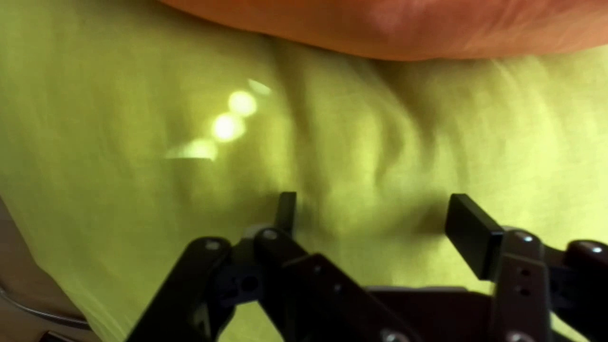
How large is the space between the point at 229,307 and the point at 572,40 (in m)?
0.159

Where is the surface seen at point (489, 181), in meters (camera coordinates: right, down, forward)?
(0.087, 0.005, 0.166)

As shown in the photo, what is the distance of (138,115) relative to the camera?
6.39 inches

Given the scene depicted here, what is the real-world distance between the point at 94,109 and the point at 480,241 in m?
0.177

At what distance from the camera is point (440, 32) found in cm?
11.7

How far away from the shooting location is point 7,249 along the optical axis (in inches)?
14.10

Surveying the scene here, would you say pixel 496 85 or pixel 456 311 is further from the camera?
pixel 496 85

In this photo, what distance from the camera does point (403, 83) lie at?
182 mm

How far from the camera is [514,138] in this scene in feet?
0.552

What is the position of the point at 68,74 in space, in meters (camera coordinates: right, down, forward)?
(-0.110, -0.045, 0.161)

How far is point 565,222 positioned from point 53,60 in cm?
25.7

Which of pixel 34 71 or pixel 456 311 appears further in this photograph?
pixel 34 71

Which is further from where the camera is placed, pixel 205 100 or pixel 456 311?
pixel 205 100

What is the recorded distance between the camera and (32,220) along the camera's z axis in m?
0.196

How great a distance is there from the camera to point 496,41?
0.405 ft

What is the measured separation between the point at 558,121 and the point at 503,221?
5.9 cm

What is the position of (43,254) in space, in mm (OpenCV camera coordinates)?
(-155, 48, 205)

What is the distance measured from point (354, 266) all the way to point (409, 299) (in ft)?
0.254

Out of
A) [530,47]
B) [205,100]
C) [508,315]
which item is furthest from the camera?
[205,100]

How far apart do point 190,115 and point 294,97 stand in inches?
1.99

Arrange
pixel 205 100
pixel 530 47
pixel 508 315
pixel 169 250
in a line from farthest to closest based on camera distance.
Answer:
pixel 169 250, pixel 205 100, pixel 530 47, pixel 508 315

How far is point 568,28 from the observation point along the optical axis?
0.394 feet

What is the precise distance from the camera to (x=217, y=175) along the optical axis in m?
0.168
